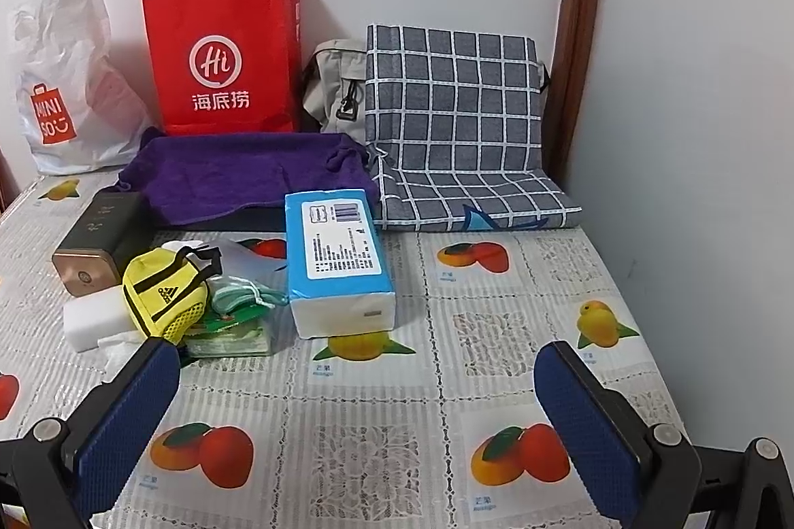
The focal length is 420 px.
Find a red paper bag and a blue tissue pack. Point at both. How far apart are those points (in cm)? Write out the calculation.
Red paper bag: at (222, 43), depth ≈ 55.5 cm
Blue tissue pack: at (339, 279), depth ≈ 34.9 cm
Difference across the image ≈ 36.4 cm
Depth difference = 55.5 − 34.9 = 20.6 cm
Straight-line distance = √(difference across the image² + depth difference²) = √(36.4² + 20.6²) = 41.8 cm
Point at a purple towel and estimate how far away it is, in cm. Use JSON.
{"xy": [214, 175], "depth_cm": 59.2}
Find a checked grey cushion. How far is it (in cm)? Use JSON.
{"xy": [452, 104], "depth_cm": 56.5}
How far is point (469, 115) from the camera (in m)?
0.573
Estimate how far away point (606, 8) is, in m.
0.547
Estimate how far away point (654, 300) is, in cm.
48.5
